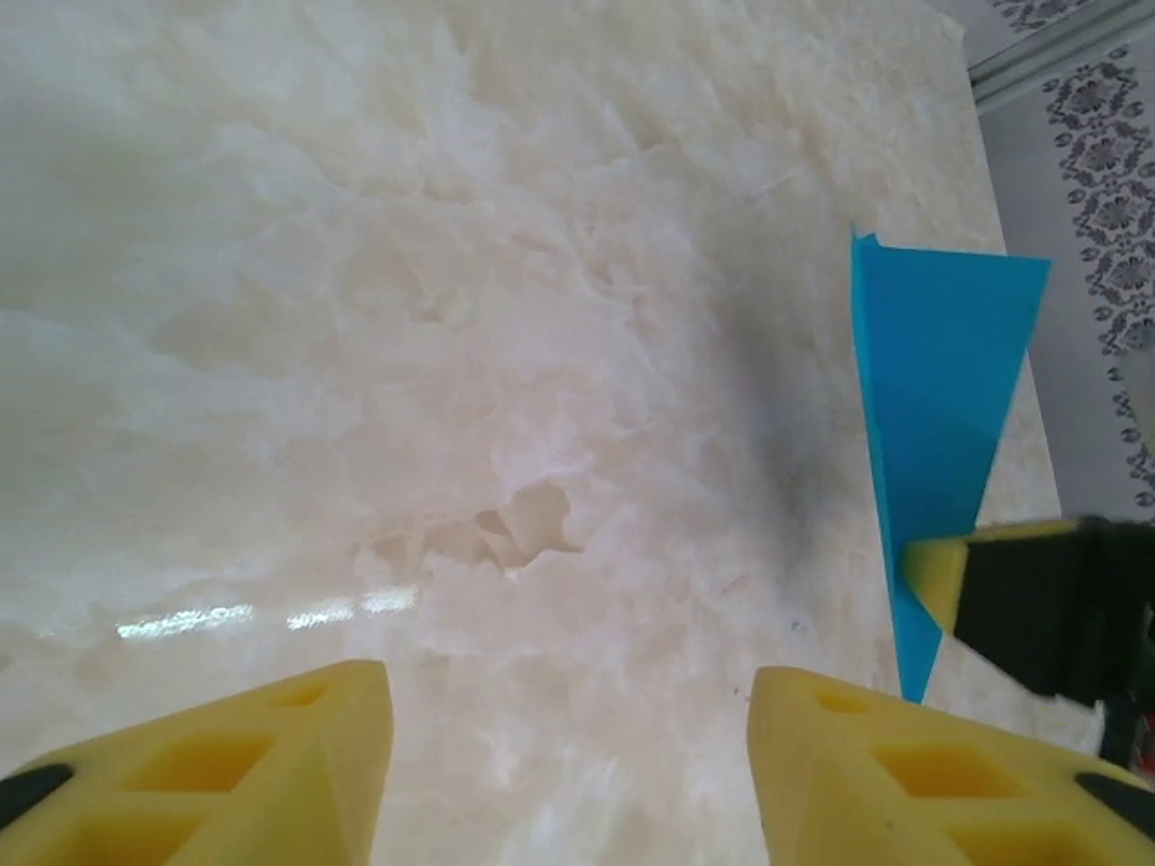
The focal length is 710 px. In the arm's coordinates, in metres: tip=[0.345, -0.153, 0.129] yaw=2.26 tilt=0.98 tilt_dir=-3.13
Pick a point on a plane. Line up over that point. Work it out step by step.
Plane: pixel (939, 379)
Spot straight below the gripper: (249, 658)
Gap right in the image ≈ 0.213 m
Gap up in the image ≈ 0.099 m
Image right, in the arm's axes = (cos(yaw), sin(yaw)) = (cos(2.26), sin(2.26)) = (-0.636, 0.772)
Image up, in the arm's axes = (-sin(yaw), cos(yaw)) = (-0.772, -0.636)
Move = gap right * image right + gap up * image up = 0.213 * (-0.636, 0.772) + 0.099 * (-0.772, -0.636) = (-0.212, 0.101) m
Goal = tip + move = (0.345, -0.153) + (-0.212, 0.101) = (0.133, -0.052) m
Distance to move = sqrt((-0.212)^2 + 0.101^2) = 0.235 m
Already lined up (within 0.02 m)? 0.235 >= 0.02, so no
